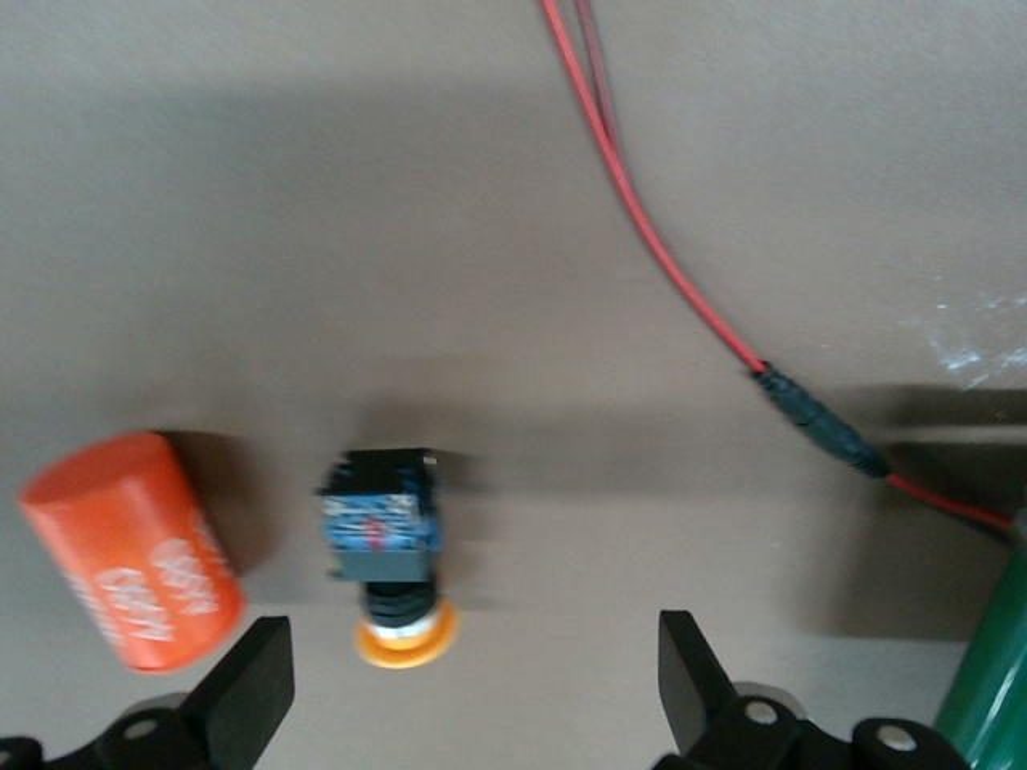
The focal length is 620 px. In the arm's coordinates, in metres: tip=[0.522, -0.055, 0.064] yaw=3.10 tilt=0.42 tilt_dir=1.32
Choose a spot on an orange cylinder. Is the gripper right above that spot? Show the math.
Orange cylinder: at (116, 514)
Where the gripper would land: (508, 464)
Error right in the image ≈ -0.129 m
Error up in the image ≈ 0.000 m
Image right, in the arm's axes = (cos(yaw), sin(yaw)) = (cos(3.10), sin(3.10)) = (-0.999, 0.042)
Image up, in the arm's axes = (-sin(yaw), cos(yaw)) = (-0.042, -0.999)
Move = error right × image right + error up × image up = -0.129 × (-0.999, 0.042) + 0.000 × (-0.042, -0.999) = (0.129, -0.005) m
Goal = tip + move = (0.522, -0.055) + (0.129, -0.005) = (0.651, -0.060) m
Distance to move = √(0.129² + (-0.005)²) = 0.129 m
Lined up (within 0.02 m)? 0.129 ≥ 0.02, so no
